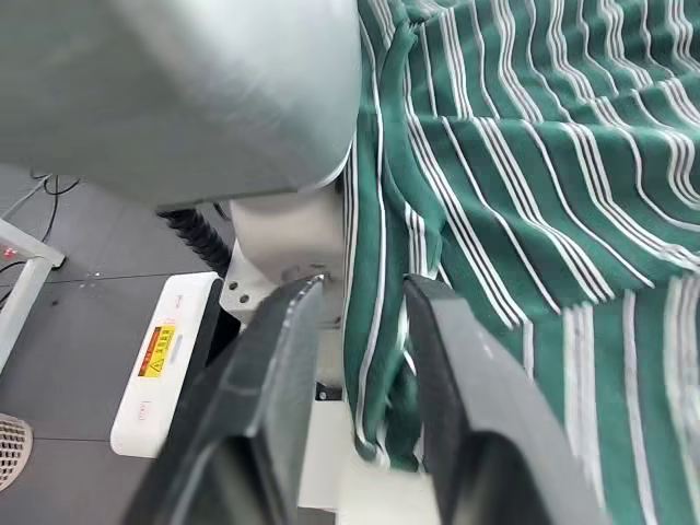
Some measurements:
<question>how far apart the point at [283, 294] and the point at [165, 39]
Report lengths in inches. Round it. Spell it out.</question>
<answer>Two inches</answer>
<question>Would you say the point at [150, 112] lies more than 1 inch from where the camera is?</question>
<answer>Yes</answer>
<question>How far back from the lens is the point at [138, 96]? Report lengths in inches. Round it. Spell it out.</question>
<answer>Three inches</answer>
<question>What is the distance between the camera and the point at [283, 294]? Report lengths in inches. Round it. Spell it out.</question>
<answer>Four inches</answer>
